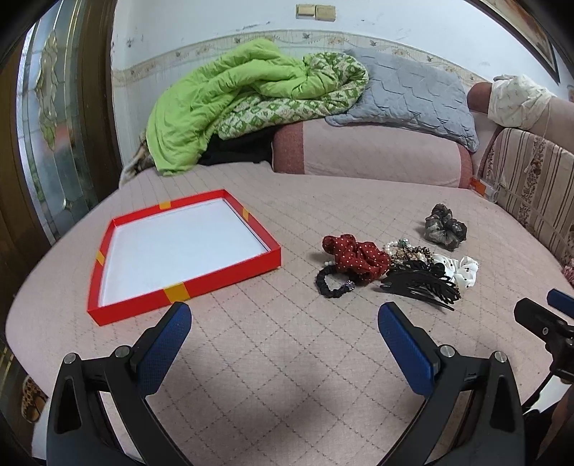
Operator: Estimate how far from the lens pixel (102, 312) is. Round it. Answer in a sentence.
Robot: Pixel (102, 312) has a depth from the camera of 6 inches.
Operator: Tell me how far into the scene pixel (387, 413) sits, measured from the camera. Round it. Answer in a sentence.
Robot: From the lens, pixel (387, 413) is about 4 inches away.
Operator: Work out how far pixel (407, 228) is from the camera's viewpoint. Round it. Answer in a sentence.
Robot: The camera's distance to pixel (407, 228) comes out to 13 inches.
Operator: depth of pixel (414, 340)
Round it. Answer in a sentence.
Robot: From the viewpoint of this photo, pixel (414, 340) is 3 inches away.
